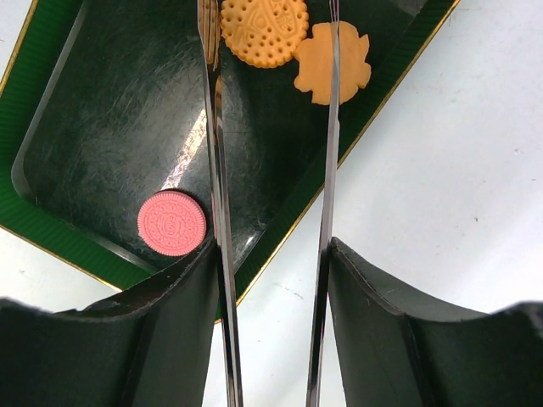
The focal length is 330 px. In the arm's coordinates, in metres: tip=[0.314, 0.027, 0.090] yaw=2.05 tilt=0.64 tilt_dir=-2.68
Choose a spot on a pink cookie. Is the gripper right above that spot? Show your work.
Pink cookie: at (170, 218)
Going straight down, the gripper lands at: (273, 204)
Gap right in the image ≈ -0.067 m
Gap up in the image ≈ -0.007 m
Image right, in the arm's axes = (cos(yaw), sin(yaw)) = (cos(2.05), sin(2.05)) = (-0.461, 0.887)
Image up, in the arm's axes = (-sin(yaw), cos(yaw)) = (-0.887, -0.461)
Move = gap right × image right + gap up × image up = -0.067 × (-0.461, 0.887) + (-0.007) × (-0.887, -0.461) = (0.037, -0.056) m
New position = tip + move = (0.314, 0.027) + (0.037, -0.056) = (0.351, -0.029) m
Distance to move = √(0.037² + (-0.056)²) = 0.067 m
Lined up (within 0.02 m)? 0.067 ≥ 0.02, so no
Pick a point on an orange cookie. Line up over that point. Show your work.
Orange cookie: at (263, 30)
Going straight down, the gripper lands at: (273, 204)
Gap right in the image ≈ -0.005 m
Gap up in the image ≈ 0.102 m
Image right, in the arm's axes = (cos(yaw), sin(yaw)) = (cos(2.05), sin(2.05)) = (-0.461, 0.887)
Image up, in the arm's axes = (-sin(yaw), cos(yaw)) = (-0.887, -0.461)
Move = gap right × image right + gap up × image up = -0.005 × (-0.461, 0.887) + 0.102 × (-0.887, -0.461) = (-0.088, -0.051) m
New position = tip + move = (0.314, 0.027) + (-0.088, -0.051) = (0.226, -0.024) m
Distance to move = √((-0.088)² + (-0.051)²) = 0.102 m
Lined up before moving (within 0.02 m)? 0.102 ≥ 0.02, so no
